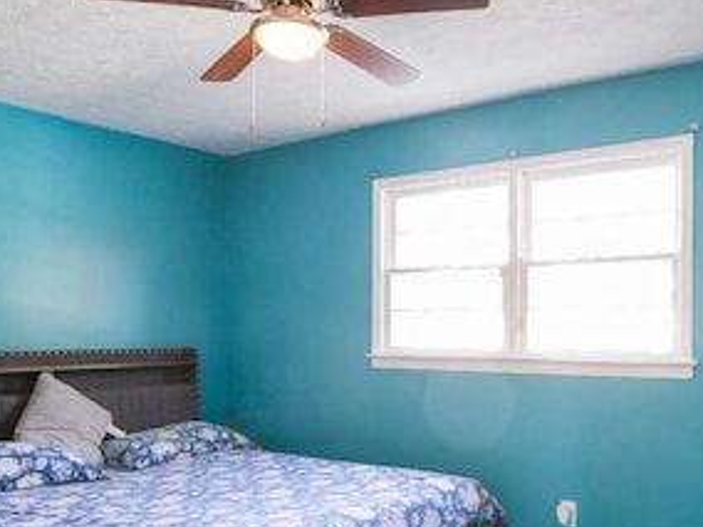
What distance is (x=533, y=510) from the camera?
383 centimetres

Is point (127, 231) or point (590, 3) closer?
point (590, 3)

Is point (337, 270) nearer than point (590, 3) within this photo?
No

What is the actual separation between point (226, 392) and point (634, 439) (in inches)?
117

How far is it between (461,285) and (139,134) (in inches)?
92.5

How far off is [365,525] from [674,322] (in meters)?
1.80

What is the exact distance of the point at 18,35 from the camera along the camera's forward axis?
11.0 ft

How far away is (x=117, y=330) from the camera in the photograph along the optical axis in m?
4.82

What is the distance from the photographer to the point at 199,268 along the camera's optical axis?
17.6 feet

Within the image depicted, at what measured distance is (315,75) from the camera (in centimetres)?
381

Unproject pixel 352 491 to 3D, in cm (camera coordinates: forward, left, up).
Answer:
(336, -1, -105)

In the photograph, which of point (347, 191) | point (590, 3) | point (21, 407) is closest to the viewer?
point (590, 3)

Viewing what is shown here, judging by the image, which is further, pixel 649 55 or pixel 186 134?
pixel 186 134

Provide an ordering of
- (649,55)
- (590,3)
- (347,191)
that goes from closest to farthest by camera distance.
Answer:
(590,3), (649,55), (347,191)

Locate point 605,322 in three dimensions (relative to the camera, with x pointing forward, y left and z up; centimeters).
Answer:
(376, -131, -31)

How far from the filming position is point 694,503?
3344 millimetres

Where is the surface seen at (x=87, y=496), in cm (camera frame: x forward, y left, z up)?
(329, 117, -104)

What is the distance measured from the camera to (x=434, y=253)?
14.7 feet

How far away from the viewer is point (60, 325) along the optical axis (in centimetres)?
453

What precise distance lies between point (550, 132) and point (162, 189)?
2.62 metres

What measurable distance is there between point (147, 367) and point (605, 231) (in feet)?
9.53

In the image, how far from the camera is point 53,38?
339cm

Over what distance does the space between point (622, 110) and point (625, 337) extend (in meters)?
1.14
